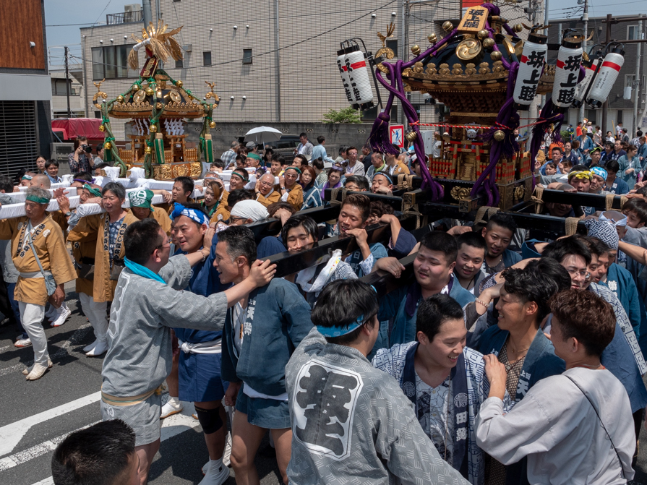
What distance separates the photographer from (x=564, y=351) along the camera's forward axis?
2.47 m

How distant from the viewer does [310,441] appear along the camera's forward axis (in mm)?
2307

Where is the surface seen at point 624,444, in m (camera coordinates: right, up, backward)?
(1.22, -0.82, -2.41)

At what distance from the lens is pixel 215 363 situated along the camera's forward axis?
4001mm

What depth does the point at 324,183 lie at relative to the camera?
1051 cm

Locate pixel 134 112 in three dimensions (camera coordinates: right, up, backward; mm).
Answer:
(-3544, 2440, -11268)

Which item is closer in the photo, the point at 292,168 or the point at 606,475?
the point at 606,475

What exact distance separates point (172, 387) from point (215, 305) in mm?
1597

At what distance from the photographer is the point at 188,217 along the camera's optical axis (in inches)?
172

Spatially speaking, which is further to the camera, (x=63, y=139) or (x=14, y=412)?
(x=63, y=139)

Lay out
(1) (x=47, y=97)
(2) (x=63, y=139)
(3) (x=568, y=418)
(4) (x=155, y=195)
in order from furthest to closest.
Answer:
(2) (x=63, y=139) > (1) (x=47, y=97) > (4) (x=155, y=195) > (3) (x=568, y=418)

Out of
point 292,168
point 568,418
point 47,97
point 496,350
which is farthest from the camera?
point 47,97

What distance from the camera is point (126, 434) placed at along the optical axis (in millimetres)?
1994

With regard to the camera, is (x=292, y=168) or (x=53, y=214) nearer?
(x=53, y=214)

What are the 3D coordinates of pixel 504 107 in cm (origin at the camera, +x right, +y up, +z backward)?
(146, 109, -478)

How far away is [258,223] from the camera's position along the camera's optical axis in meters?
4.76

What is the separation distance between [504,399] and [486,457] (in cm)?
30

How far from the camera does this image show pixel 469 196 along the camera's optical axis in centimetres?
519

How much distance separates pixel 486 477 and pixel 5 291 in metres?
6.52

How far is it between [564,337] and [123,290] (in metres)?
2.31

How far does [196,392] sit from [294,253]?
3.87 ft

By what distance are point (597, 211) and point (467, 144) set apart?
2138 millimetres

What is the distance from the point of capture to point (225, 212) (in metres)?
6.88
